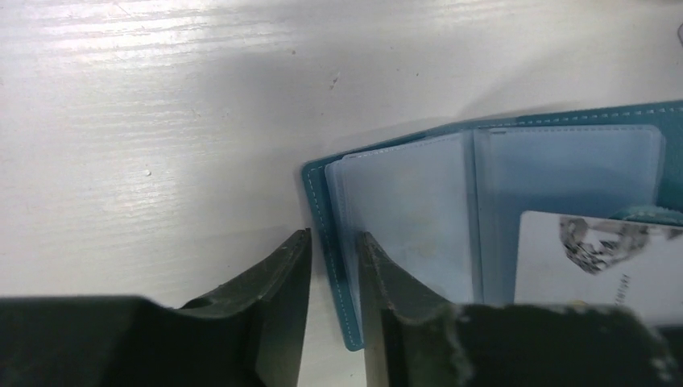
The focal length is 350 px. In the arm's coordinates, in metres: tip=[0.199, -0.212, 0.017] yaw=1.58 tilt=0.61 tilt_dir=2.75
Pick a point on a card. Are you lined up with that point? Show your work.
Card: at (591, 261)
Spot straight below the gripper: (330, 227)
Offset right in the picture ≈ 0.074 m
Offset up in the picture ≈ 0.007 m (measured in the arm's xy plane; from this camera angle, the point appears below the landing spot)
Picture right, in the arm's axes = (cos(yaw), sin(yaw)) = (cos(1.58), sin(1.58)) = (-0.009, 1.000)
Picture up, in the arm's axes = (-sin(yaw), cos(yaw)) = (-1.000, -0.009)
Move = offset right · picture right + offset up · picture up = 0.074 · (-0.009, 1.000) + 0.007 · (-1.000, -0.009) = (-0.008, 0.074) m
Target = tip + move = (0.199, -0.212) + (-0.008, 0.074) = (0.191, -0.138) m
Length of the move = √((-0.008)² + 0.074²) = 0.074 m
Lined up (within 0.02 m)? 0.074 ≥ 0.02, so no
